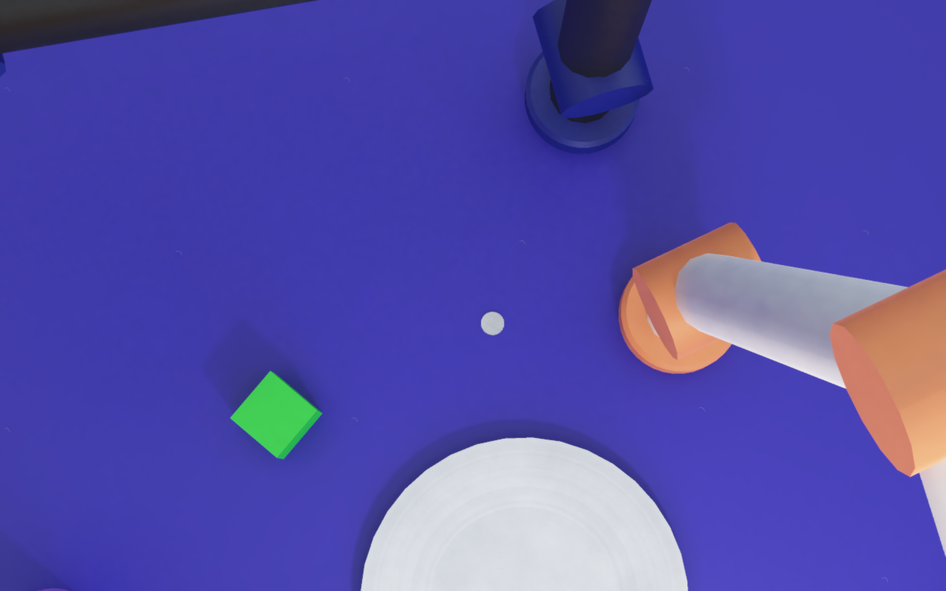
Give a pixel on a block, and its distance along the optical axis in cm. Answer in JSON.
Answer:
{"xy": [276, 415], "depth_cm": 143.0}

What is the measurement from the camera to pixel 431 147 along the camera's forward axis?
1506 mm

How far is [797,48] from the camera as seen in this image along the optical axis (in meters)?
1.515

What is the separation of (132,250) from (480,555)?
39.0 centimetres

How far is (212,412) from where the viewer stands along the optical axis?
1480 mm

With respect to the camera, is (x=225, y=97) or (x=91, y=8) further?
(x=225, y=97)

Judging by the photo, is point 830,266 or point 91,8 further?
point 830,266

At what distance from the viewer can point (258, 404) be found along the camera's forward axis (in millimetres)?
1431

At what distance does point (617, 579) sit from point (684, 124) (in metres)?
0.388

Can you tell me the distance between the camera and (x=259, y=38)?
1517mm

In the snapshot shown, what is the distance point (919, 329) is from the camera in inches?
29.76

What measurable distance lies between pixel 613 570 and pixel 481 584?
110 millimetres

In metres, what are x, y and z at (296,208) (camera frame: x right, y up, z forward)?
(-0.150, 0.074, 1.500)

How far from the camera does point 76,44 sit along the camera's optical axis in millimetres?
1516

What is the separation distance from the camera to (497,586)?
1.460 metres

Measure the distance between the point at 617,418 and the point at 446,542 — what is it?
176 millimetres

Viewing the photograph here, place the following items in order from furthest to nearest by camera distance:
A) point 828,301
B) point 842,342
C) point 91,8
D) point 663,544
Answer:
point 663,544 > point 91,8 > point 828,301 > point 842,342

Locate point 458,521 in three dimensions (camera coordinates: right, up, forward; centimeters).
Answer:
(-1.2, -18.8, 146.4)
